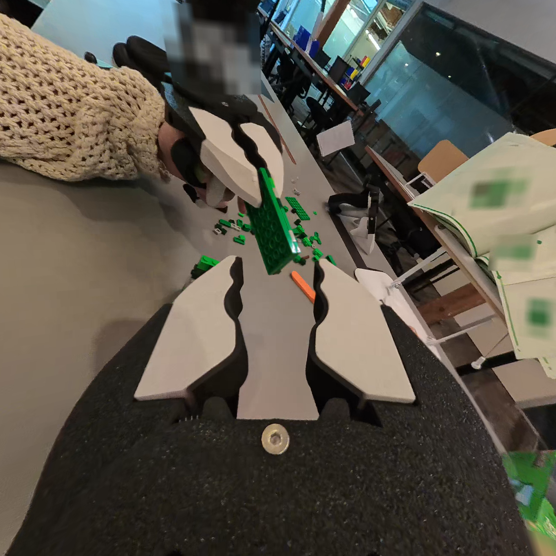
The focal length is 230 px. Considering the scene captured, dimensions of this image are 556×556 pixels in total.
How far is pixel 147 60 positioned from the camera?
0.462 m

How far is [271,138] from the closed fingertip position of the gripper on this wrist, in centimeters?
12.2

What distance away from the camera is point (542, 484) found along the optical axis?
0.295 meters

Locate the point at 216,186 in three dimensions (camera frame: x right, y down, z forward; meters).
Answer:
(-0.049, -0.073, 0.185)

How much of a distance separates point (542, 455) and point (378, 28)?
6987 millimetres

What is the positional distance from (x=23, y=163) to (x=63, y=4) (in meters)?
0.523

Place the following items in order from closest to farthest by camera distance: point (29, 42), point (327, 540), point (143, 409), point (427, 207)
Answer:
point (327, 540)
point (143, 409)
point (29, 42)
point (427, 207)

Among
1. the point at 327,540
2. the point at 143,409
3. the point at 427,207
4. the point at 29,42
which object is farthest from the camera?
the point at 427,207

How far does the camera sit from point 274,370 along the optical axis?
250 millimetres

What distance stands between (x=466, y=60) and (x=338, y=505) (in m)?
5.555

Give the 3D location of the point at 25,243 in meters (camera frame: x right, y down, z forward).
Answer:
(-0.199, -0.027, 0.183)

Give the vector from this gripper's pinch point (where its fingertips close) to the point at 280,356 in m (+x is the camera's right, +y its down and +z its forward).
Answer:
(0.003, 0.098, 0.121)

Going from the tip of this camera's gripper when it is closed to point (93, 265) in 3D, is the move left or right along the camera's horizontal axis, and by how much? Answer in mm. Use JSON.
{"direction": "left", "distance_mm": 161}

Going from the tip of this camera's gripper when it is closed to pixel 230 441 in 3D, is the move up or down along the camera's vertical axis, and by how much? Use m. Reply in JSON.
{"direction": "down", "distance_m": 0.044}

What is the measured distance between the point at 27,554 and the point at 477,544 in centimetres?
7.3

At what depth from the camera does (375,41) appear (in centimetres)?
470.0

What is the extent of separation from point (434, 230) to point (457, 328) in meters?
3.411

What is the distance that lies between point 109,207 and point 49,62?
0.116 meters

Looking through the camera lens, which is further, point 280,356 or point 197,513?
point 280,356

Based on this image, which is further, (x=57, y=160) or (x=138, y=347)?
(x=57, y=160)

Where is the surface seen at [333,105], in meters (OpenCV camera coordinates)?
(0.734, -2.273, 3.070)

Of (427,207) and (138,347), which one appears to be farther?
(427,207)

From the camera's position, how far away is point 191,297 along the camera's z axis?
0.095m

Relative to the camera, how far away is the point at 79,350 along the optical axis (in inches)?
6.53

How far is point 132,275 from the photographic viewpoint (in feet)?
0.715

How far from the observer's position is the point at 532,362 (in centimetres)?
264.7

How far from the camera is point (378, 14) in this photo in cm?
464.5
